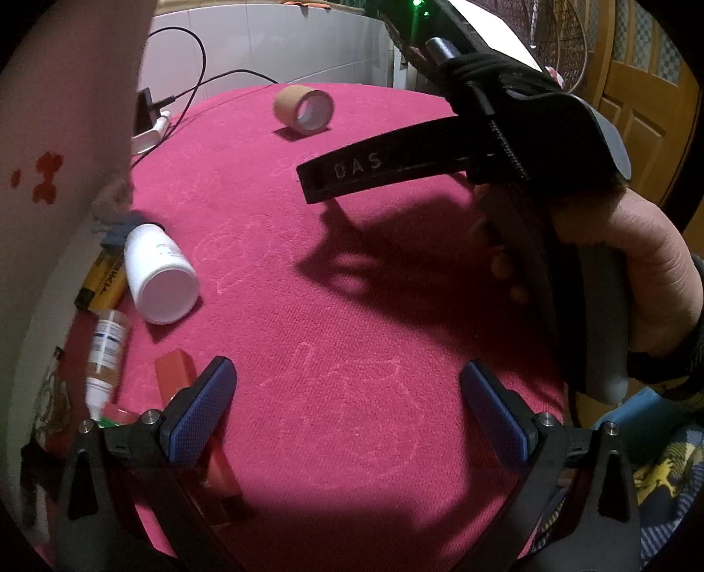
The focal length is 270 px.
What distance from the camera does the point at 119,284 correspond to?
12.6 centimetres

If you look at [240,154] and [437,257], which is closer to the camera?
[437,257]

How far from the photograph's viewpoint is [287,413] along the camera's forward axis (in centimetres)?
10.1

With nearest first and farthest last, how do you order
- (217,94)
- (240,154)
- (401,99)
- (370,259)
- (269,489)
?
(269,489) → (370,259) → (240,154) → (401,99) → (217,94)

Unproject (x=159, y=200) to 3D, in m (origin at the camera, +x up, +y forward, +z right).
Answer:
(0.080, 0.193, -0.171)

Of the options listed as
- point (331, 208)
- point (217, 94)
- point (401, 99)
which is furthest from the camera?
point (217, 94)

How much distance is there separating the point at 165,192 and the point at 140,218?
64 mm

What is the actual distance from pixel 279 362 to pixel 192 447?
56 millimetres

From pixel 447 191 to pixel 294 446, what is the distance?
19.3cm

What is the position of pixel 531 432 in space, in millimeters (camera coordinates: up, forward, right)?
(-42, 58, 54)

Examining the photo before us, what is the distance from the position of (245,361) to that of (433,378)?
84 mm

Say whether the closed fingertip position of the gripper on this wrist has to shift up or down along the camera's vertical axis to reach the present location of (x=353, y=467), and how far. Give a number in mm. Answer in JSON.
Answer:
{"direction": "down", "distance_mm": 34}

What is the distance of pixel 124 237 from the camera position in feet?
0.440

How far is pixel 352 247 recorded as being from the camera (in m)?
0.154

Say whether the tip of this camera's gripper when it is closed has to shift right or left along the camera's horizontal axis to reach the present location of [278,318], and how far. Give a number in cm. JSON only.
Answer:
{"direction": "left", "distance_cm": 3.3}

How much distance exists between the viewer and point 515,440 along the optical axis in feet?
0.197

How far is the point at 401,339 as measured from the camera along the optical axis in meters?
0.121

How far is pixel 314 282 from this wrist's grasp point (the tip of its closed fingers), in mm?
43

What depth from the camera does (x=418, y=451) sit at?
3.60 inches

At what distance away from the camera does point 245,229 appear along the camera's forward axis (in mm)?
164

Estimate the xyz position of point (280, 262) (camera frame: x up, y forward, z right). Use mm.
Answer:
(15, 148, -38)

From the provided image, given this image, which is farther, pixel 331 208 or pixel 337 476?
pixel 331 208

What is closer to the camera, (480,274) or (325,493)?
(325,493)

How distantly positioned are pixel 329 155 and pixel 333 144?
15.9cm

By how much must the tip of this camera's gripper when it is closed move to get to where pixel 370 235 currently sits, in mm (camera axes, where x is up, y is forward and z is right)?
(66, 29, 13)

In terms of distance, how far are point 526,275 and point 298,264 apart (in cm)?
11.5

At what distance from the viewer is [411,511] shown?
0.076 metres
